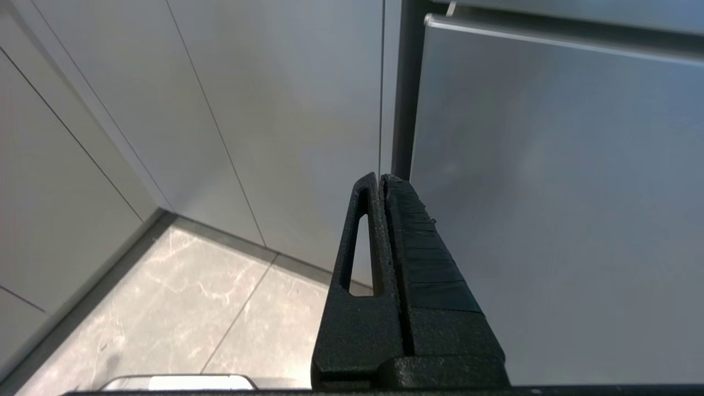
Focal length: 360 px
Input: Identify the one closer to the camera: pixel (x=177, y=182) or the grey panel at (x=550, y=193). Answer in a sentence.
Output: Of pixel (x=177, y=182) and the grey panel at (x=550, y=193), the shallower in depth is the grey panel at (x=550, y=193).
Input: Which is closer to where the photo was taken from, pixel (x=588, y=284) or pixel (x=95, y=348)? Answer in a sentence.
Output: Looking at pixel (x=588, y=284) and pixel (x=95, y=348), what sits nearer the lens is pixel (x=588, y=284).
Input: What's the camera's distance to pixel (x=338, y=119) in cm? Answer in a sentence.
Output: Pixel (x=338, y=119) has a depth from the camera of 51.4 centimetres.
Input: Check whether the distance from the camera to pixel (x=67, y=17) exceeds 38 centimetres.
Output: Yes.
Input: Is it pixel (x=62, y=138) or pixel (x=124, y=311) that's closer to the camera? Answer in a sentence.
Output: The nearer to the camera, of pixel (x=62, y=138) and pixel (x=124, y=311), is pixel (x=62, y=138).
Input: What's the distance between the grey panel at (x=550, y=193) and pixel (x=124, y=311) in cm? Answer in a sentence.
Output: The 3D distance between the grey panel at (x=550, y=193) and pixel (x=124, y=311) comes to 104.4 centimetres.
